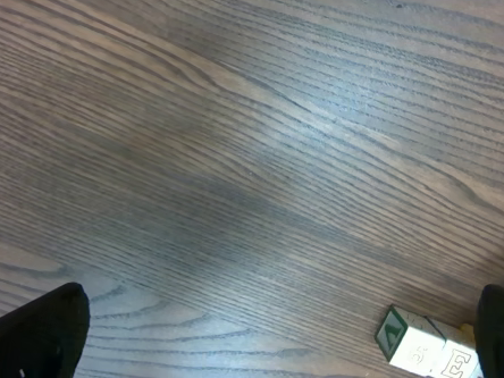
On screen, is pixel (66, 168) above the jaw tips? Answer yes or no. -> Yes.
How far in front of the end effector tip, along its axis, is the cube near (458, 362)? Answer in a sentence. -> Ignoring sideways offset, the cube near (458, 362) is ahead of the fingertips along the approach axis by 0.099 m.
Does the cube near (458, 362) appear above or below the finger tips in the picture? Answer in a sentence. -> The cube near (458, 362) appears below the finger tips in the picture.
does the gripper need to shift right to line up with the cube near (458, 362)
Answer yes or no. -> Yes
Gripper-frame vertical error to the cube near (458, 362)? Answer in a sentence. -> The TCP, moving up or down in the end effector's frame to center on the cube near (458, 362), needs to go 0.155 m down.
